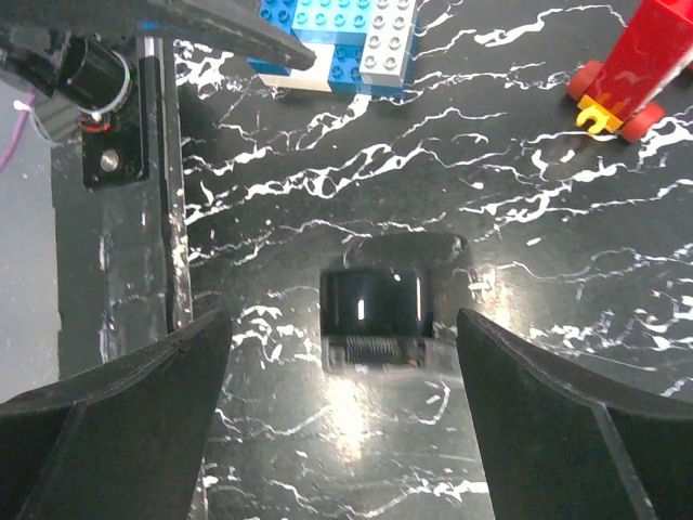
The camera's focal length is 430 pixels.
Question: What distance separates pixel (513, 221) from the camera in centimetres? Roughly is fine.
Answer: Around 32 cm.

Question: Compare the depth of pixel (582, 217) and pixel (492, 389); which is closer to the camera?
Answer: pixel (492, 389)

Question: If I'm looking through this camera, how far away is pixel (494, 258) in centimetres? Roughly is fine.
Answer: It's roughly 32 cm from the lens.

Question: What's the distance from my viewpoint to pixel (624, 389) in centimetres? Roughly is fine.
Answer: Around 8 cm.

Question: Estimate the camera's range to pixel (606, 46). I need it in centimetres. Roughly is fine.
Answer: 32 cm or so.

